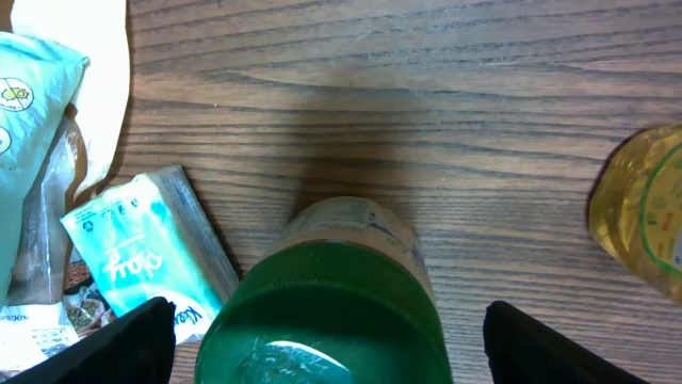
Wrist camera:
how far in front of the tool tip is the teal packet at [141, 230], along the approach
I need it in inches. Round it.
~2 inches
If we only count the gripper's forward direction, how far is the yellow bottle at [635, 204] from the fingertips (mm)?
~39 millimetres
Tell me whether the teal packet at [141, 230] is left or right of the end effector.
left
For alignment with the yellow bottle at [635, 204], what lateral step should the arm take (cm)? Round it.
11 centimetres right
